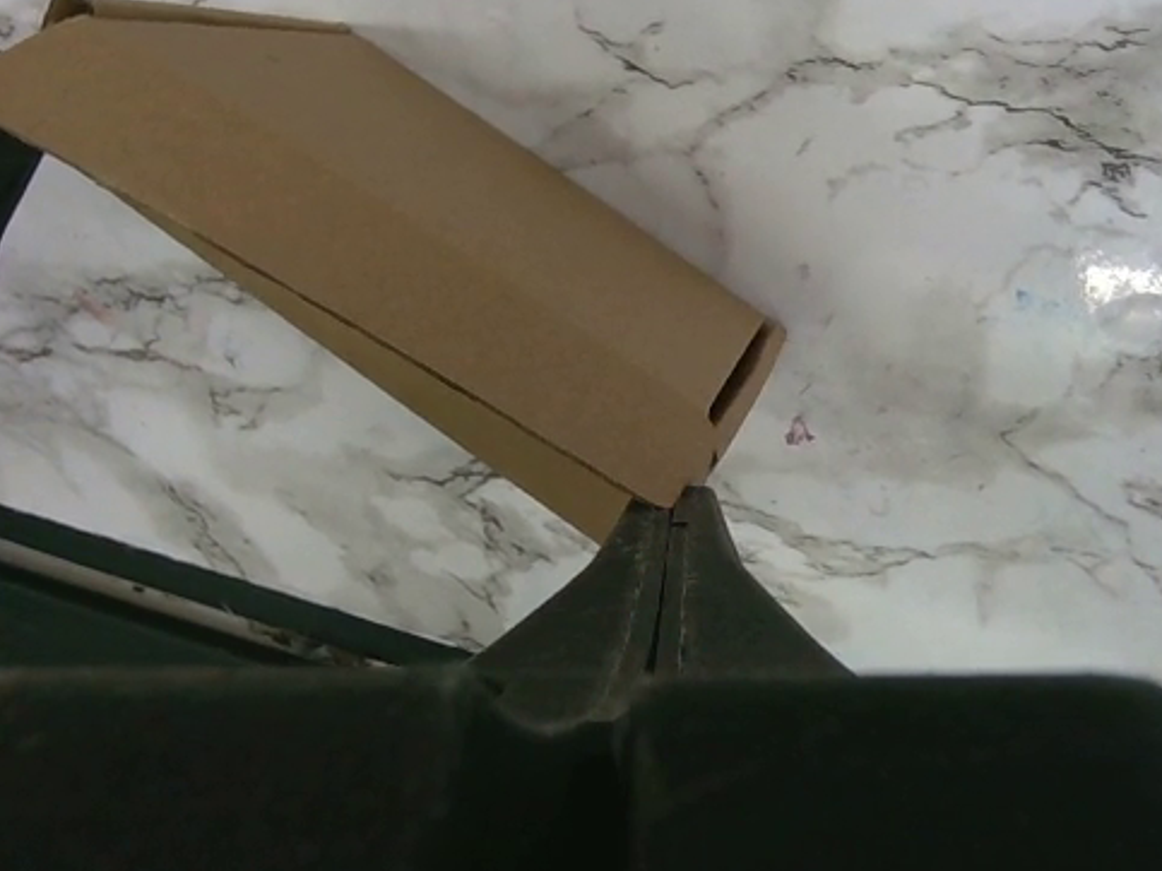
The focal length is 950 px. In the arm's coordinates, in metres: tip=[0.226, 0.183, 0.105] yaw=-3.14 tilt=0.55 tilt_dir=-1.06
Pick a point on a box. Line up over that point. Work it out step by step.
Box: at (357, 198)
Where the gripper would land: (730, 423)
Gap right in the image ≈ -0.061 m
Gap up in the image ≈ 0.043 m
Image right, in the arm's axes = (cos(yaw), sin(yaw)) = (cos(-3.14), sin(-3.14)) = (-1.000, -0.002)
Image up, in the arm's axes = (-sin(yaw), cos(yaw)) = (0.002, -1.000)
Move = gap right · image right + gap up · image up = -0.061 · (-1.000, -0.002) + 0.043 · (0.002, -1.000) = (0.061, -0.043) m
Target = tip + move = (0.226, 0.183) + (0.061, -0.043) = (0.287, 0.140) m
Distance to move = √(0.061² + (-0.043)²) = 0.075 m
Lined up before the move (within 0.02 m)? 0.075 ≥ 0.02, so no
